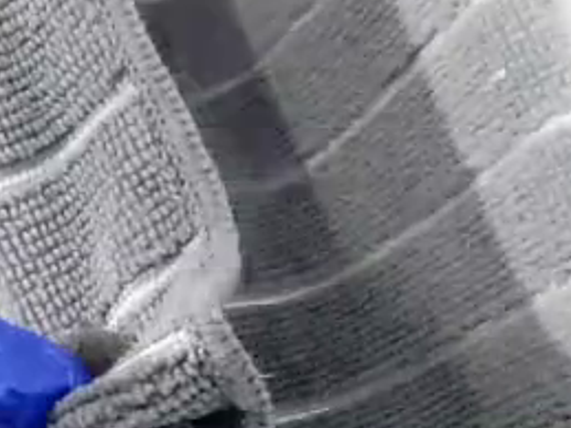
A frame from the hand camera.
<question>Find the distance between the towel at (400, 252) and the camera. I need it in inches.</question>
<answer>The camera is 7.0 in from the towel at (400, 252).</answer>
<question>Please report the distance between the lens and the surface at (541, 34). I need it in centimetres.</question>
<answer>Its depth is about 17.1 cm.</answer>
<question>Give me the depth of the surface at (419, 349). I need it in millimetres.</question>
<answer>Around 173 mm.</answer>
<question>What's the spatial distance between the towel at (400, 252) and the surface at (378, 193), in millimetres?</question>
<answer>It comes to 12 mm.</answer>
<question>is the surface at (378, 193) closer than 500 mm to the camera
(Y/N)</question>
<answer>Y.</answer>
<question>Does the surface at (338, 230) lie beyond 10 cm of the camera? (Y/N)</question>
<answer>Y.</answer>
